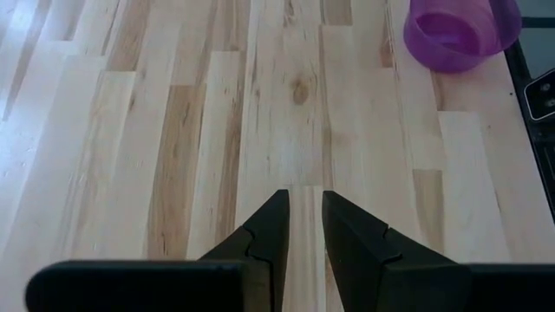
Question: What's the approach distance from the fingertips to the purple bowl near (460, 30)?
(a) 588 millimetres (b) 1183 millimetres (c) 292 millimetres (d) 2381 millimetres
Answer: (c) 292 millimetres

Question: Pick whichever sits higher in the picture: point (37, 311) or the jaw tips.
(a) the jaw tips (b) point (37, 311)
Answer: (a) the jaw tips

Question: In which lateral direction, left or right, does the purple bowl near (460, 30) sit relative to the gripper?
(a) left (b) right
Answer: (b) right

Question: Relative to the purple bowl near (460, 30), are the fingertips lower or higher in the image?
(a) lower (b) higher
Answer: (a) lower

